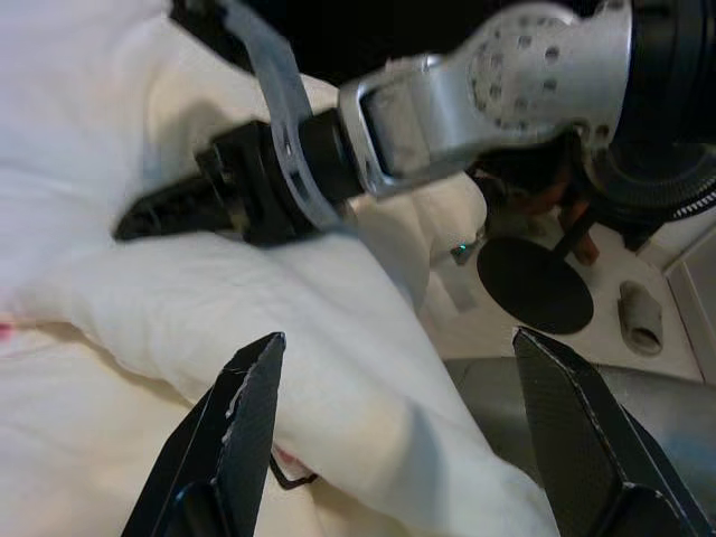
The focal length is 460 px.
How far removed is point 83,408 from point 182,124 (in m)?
0.220

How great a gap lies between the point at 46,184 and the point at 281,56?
149 mm

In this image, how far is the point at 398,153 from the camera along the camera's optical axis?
0.675 ft

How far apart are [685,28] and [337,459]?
198 mm

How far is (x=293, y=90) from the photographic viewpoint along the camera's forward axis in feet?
0.713

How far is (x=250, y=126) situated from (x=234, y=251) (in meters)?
0.058

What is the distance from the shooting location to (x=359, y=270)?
24.5 centimetres

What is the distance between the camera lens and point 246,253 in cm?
21.8

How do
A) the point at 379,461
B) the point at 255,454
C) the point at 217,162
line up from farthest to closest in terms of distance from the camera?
the point at 217,162 > the point at 379,461 > the point at 255,454

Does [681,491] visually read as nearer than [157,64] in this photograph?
Yes

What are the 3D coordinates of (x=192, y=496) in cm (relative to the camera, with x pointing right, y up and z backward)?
(-2.5, -3.3, -6.7)

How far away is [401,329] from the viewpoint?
222 millimetres

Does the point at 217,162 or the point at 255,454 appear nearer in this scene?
the point at 255,454

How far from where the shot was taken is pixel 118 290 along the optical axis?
19.0 centimetres

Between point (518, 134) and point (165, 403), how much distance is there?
17.7 centimetres

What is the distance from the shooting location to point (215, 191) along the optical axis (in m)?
0.213

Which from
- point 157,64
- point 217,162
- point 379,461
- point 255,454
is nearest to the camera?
point 255,454

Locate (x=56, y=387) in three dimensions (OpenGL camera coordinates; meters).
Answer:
(-0.114, -0.044, -0.171)

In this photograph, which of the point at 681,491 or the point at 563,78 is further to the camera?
the point at 563,78

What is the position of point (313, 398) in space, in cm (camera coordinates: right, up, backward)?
(-1.8, -4.9, -17.5)

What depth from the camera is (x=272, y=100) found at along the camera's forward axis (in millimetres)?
207

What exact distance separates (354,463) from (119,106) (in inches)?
11.24

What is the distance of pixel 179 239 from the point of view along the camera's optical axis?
0.723ft
